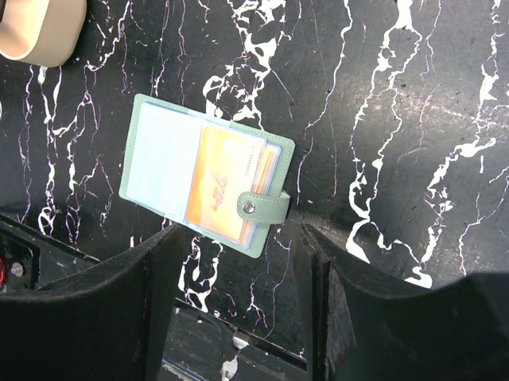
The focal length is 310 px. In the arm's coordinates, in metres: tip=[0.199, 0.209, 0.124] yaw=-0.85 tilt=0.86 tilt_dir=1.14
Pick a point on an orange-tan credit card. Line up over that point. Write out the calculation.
Orange-tan credit card: at (228, 152)
Going straight down, the gripper lands at: (300, 200)
Error right in the picture: about -0.058 m
Error up in the picture: about 0.037 m
Picture right, in the arm's axes = (cos(yaw), sin(yaw)) = (cos(-0.85), sin(-0.85)) = (0.660, -0.751)
Picture up, in the arm's axes = (-sin(yaw), cos(yaw)) = (0.751, 0.660)
Move = error right * picture right + error up * picture up = -0.058 * (0.660, -0.751) + 0.037 * (0.751, 0.660) = (-0.010, 0.068) m
Target = tip + move = (0.199, 0.209) + (-0.010, 0.068) = (0.189, 0.277) m
Length of the move = sqrt((-0.010)^2 + 0.068^2) = 0.069 m
Lined up before the move (within 0.02 m)? 0.069 >= 0.02, so no
